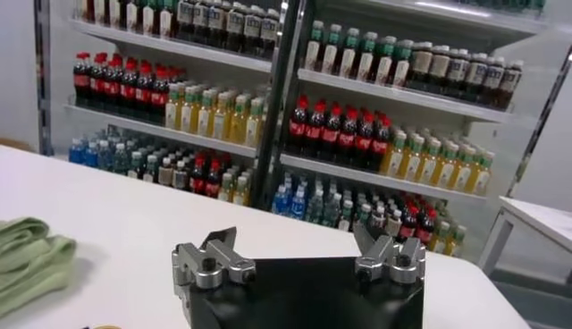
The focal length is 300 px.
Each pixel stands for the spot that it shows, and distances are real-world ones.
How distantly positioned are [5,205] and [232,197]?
940 millimetres

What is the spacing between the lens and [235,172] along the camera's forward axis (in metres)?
1.40

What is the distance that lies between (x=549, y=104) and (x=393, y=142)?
541 mm

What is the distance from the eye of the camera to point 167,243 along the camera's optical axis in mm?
427

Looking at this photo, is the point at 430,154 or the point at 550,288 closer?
the point at 430,154

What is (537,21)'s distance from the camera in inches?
44.59

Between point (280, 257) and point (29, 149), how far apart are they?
2.49 metres

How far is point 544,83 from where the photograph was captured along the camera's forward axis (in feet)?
3.53

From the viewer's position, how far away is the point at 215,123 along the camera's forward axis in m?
1.28

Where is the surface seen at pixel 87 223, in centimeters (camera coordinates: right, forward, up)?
(-29.7, 43.1, -8.1)

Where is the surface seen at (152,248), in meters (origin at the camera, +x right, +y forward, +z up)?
(-0.189, 0.408, -0.112)

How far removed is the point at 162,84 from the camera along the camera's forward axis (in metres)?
1.27

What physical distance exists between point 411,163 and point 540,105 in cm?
48.8

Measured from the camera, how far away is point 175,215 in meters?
0.50

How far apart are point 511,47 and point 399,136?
0.66 meters

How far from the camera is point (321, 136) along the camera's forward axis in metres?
1.27

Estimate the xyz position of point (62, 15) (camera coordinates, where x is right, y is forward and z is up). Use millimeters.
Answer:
(-952, 1232, 638)

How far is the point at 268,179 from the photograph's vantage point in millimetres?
1233

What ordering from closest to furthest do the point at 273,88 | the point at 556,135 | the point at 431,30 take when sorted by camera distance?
the point at 273,88, the point at 431,30, the point at 556,135

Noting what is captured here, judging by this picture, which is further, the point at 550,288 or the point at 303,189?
the point at 550,288

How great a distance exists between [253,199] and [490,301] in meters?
0.93

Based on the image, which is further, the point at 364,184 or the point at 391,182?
the point at 364,184

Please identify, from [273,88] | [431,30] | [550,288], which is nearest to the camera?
[273,88]
